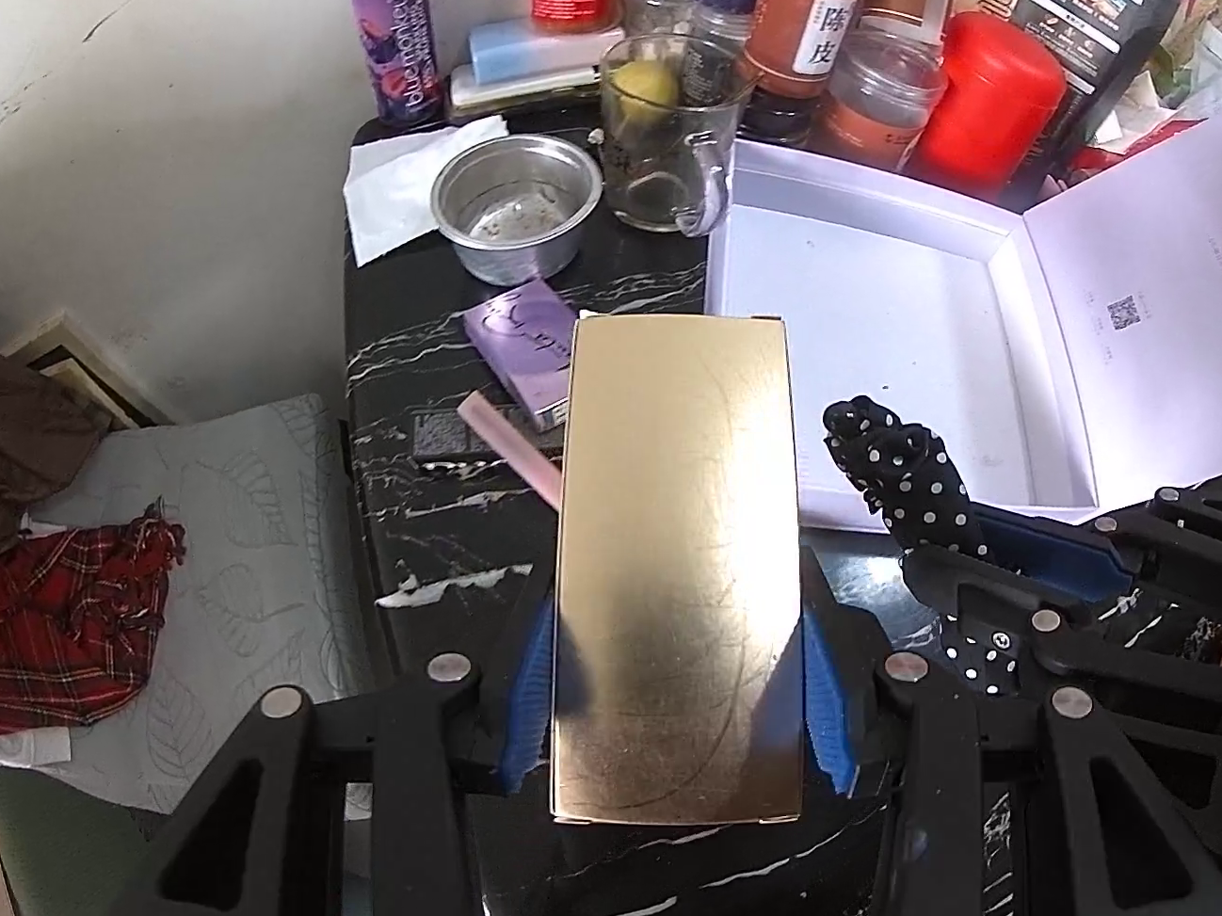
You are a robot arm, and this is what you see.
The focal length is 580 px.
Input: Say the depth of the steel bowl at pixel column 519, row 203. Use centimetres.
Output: The camera is 35.4 cm from the steel bowl at pixel column 519, row 203.
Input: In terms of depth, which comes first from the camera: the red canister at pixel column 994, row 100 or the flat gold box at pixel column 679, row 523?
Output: I'd say the flat gold box.
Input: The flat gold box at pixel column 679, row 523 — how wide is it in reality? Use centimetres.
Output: About 4.3 cm.
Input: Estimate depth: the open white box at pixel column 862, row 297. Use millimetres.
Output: It's roughly 357 mm from the lens.
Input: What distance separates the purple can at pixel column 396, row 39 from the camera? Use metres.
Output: Maybe 0.318 m.
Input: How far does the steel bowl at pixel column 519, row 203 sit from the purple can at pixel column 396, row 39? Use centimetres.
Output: ~16.6 cm
